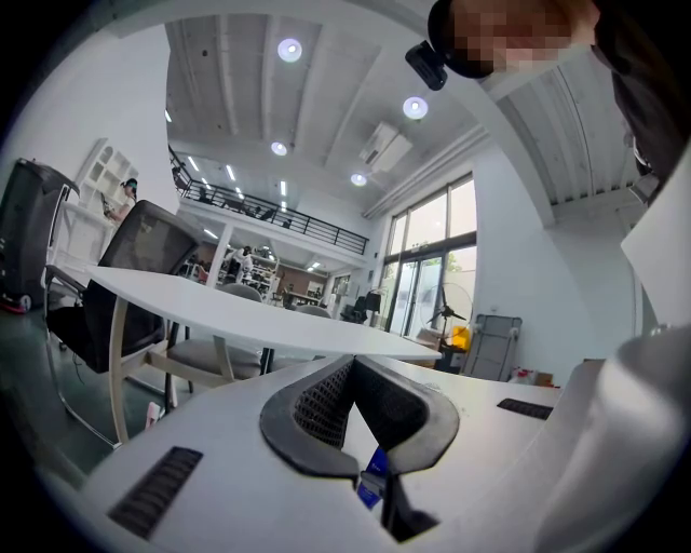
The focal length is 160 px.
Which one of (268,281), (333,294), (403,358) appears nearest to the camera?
(403,358)

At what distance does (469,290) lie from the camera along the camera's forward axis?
247.4 centimetres

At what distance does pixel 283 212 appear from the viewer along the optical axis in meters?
5.00

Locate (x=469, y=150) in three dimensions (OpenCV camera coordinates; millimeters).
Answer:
(2662, -2722, 2539)

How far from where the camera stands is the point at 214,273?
4.17 m

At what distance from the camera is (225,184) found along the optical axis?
14.639 feet

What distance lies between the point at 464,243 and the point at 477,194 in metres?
0.98

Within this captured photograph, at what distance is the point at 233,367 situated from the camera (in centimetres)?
56.6

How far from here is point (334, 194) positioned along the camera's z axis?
5320mm

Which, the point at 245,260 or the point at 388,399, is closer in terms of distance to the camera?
the point at 388,399

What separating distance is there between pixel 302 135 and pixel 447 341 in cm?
630.5

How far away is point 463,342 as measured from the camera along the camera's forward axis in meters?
2.07

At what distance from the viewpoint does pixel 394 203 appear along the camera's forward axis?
490.1cm

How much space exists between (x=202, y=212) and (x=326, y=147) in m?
4.46

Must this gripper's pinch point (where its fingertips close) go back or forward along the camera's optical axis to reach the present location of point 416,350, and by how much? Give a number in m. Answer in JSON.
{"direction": "forward", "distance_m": 0.416}

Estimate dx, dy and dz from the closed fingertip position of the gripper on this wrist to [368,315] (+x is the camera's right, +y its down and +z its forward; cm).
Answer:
(63.5, 116.6, 464.0)

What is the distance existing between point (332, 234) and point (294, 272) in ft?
6.05

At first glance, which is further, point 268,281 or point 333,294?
point 333,294

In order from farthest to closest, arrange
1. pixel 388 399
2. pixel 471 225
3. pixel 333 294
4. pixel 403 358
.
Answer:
pixel 333 294
pixel 471 225
pixel 403 358
pixel 388 399

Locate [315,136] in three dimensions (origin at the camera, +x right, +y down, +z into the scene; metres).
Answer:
(-0.932, -4.132, 3.957)

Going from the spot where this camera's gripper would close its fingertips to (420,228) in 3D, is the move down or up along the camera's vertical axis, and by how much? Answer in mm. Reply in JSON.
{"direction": "up", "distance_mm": 1335}

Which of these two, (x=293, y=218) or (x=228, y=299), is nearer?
(x=228, y=299)

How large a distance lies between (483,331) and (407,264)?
9.111ft

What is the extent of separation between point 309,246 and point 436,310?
4.05 m

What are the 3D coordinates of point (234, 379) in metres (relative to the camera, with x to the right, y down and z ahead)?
(-0.432, 0.404, 0.492)

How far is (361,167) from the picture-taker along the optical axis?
466.8 cm

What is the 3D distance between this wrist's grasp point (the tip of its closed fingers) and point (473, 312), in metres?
2.78
